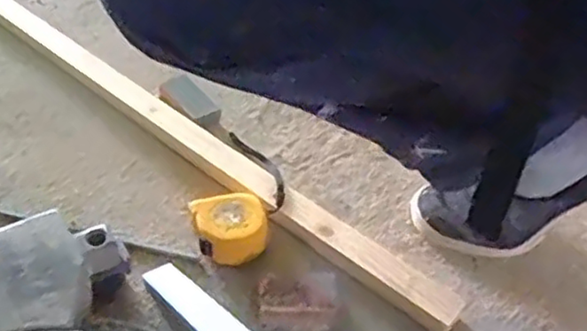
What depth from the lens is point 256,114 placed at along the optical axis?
2.703 ft

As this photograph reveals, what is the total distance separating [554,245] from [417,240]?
131mm

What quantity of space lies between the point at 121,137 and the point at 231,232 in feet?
0.70

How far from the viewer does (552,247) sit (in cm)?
71.2

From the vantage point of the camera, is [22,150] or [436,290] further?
[22,150]

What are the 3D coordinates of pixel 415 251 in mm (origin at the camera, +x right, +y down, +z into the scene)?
(116, 84, 700)

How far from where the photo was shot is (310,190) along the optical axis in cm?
75.2

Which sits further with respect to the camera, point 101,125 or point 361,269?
point 101,125

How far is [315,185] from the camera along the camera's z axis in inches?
29.83

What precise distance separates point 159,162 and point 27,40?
30.2 centimetres

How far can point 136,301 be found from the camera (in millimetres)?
618

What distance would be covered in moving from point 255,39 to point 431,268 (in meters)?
0.33

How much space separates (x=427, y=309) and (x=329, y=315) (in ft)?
0.31

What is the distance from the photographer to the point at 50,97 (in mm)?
790

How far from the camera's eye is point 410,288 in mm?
654

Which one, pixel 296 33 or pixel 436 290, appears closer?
pixel 296 33

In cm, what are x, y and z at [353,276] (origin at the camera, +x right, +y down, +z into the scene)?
(5.1, 10.1, 64.5)

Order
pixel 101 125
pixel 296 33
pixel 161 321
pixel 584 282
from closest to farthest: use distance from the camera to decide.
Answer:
1. pixel 296 33
2. pixel 161 321
3. pixel 584 282
4. pixel 101 125

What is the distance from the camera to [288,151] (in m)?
0.79

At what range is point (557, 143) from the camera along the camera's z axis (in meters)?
0.58

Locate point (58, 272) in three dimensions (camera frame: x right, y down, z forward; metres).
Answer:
(-0.184, 0.084, 0.505)

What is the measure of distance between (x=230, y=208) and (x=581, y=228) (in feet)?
1.17

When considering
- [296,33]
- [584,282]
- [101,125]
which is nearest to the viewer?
[296,33]
